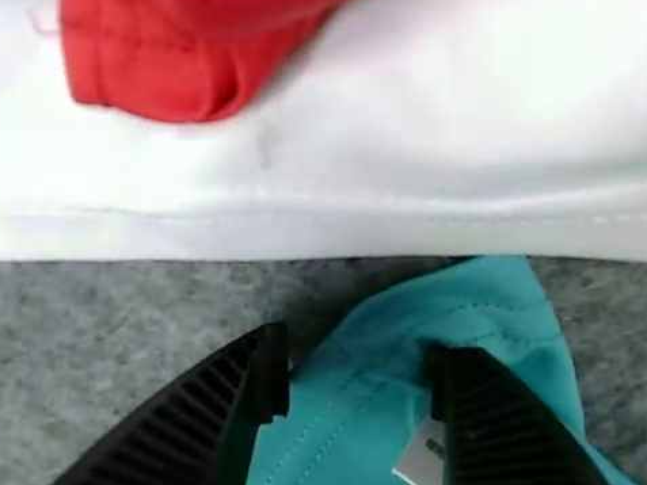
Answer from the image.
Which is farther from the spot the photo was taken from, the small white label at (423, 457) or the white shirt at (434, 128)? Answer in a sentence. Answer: The farther one is the small white label.
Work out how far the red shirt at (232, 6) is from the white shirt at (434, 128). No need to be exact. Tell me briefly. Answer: Roughly 32 mm.
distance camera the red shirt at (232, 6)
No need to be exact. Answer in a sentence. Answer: It's 66 mm away.
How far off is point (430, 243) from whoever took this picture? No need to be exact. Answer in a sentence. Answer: I'd estimate 102 mm.
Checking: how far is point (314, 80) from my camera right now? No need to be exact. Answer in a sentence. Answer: It's 84 mm away.
